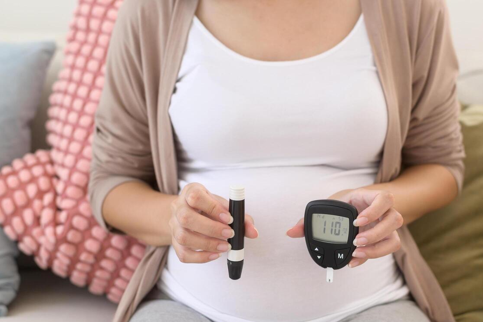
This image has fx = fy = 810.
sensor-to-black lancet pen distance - 91.4 cm
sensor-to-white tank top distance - 101.2 cm
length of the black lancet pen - 10.7 cm
